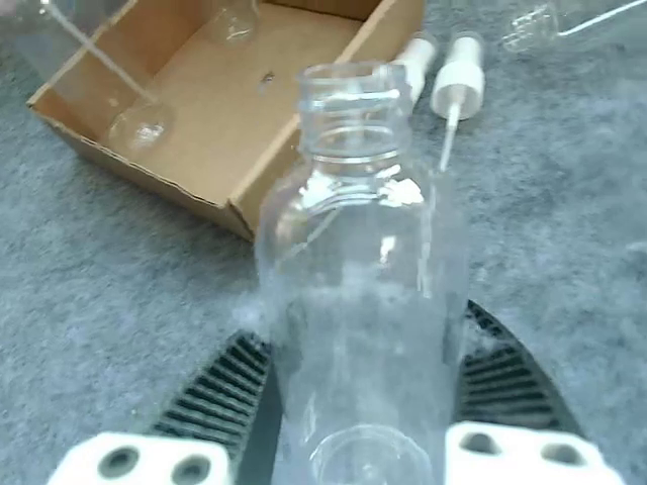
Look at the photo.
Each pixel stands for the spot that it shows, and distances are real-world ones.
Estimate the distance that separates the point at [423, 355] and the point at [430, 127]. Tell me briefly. Close to 15.3 cm.
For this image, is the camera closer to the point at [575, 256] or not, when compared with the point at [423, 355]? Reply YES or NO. NO
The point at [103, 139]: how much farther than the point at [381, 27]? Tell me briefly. 6.0 cm behind.
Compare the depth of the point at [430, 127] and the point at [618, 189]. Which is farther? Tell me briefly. The point at [430, 127] is the farther one.
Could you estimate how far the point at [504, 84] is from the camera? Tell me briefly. About 22.5 cm.
